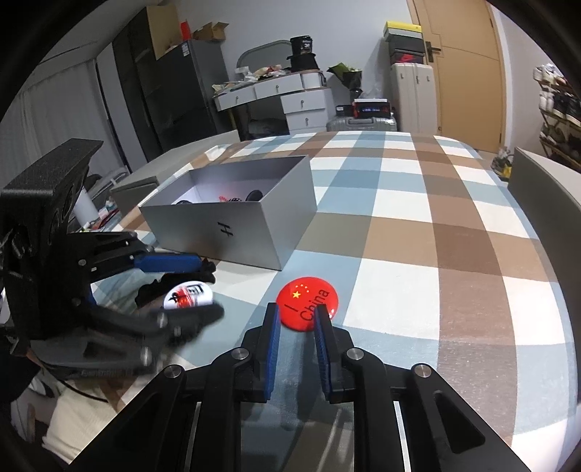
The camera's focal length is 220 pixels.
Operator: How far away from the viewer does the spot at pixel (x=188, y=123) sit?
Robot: 174.1 centimeters.
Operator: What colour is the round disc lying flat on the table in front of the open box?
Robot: The disc is red with white lettering.
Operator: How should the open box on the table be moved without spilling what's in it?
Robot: Keep it upright and level, supporting it firmly on both sides.
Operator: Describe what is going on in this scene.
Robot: A black mechanical hand reaches in from the left over a table covered with a patterned cloth, where an open box and a round disc with lettering are resting. The prongs of a gripper point in from the bottom edge. Behind the table are cabinets, drawers, a chair and a closed door.
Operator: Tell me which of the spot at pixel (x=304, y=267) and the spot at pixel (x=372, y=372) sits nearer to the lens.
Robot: The spot at pixel (x=372, y=372).
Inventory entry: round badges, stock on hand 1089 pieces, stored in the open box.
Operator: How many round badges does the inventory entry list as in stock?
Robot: The entry lists 1089 pieces.
